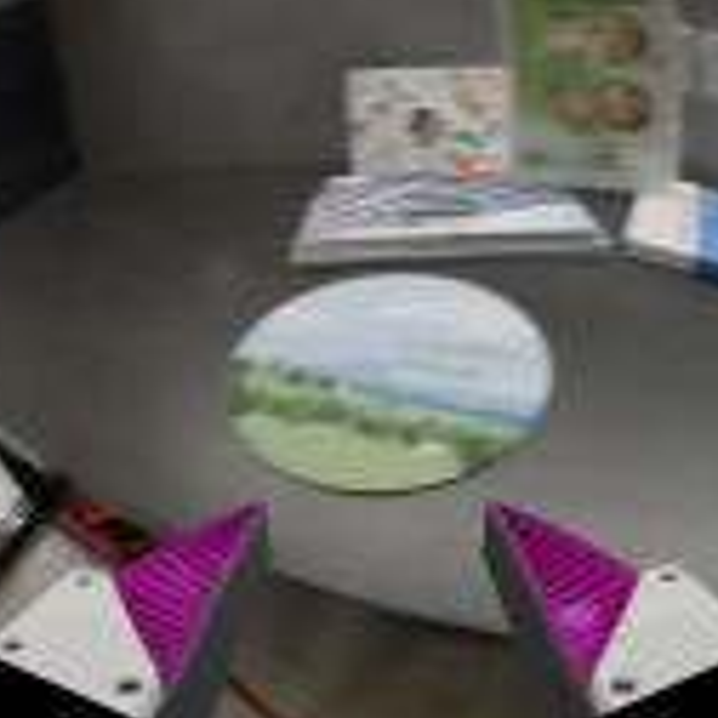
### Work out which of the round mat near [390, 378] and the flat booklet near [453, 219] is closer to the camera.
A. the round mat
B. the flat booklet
A

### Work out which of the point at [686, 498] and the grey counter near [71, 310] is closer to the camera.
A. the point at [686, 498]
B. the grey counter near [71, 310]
A

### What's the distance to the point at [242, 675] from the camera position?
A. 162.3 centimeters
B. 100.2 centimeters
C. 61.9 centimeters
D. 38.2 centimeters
B

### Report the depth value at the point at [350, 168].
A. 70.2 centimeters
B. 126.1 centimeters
A

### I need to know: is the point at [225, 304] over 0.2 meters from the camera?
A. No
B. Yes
B

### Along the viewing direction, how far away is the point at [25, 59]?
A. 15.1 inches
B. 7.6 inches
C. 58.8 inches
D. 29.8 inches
D

